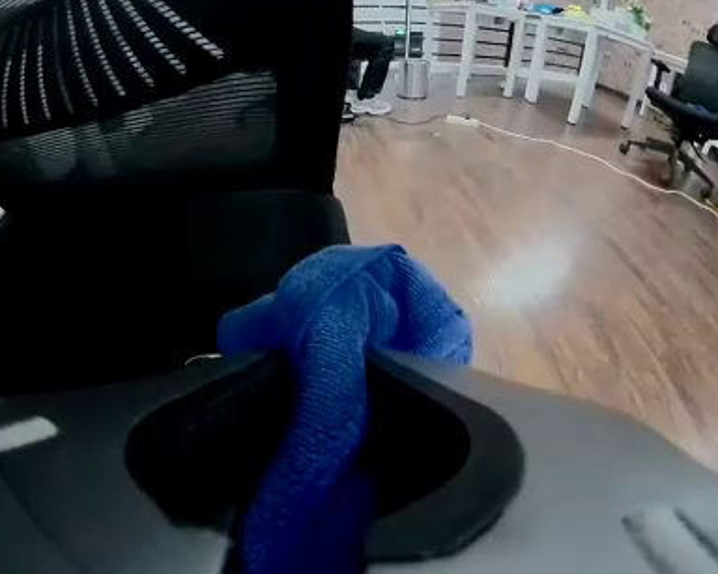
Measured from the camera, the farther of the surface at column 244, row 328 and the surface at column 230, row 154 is the surface at column 230, row 154.
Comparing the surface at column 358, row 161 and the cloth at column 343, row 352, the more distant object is the surface at column 358, row 161.
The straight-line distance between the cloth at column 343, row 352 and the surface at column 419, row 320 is 4.0cm.
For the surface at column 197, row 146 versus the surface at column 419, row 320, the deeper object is the surface at column 197, row 146.
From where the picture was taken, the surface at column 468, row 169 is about 120.2cm away.
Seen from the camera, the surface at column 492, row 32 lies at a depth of 202.7cm.
